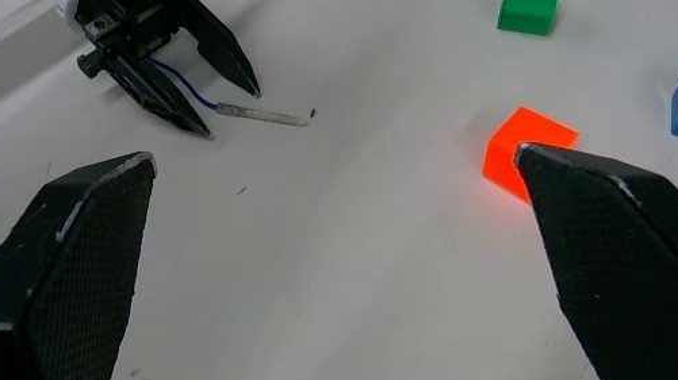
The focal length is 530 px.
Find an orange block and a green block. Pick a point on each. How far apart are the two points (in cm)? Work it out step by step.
Orange block: pixel (527, 126), depth: about 24.4 cm
Green block: pixel (531, 0), depth: about 31.4 cm
Difference in the image plane: about 8.3 cm
Depth difference = 31.4 - 24.4 = 7.0 cm
Distance = sqrt(difference in the image plane^2 + depth difference^2) = sqrt(8.3^2 + 7.0^2) = 10.9 cm
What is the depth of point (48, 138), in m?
0.321
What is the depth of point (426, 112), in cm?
29.1
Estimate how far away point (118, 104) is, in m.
0.330
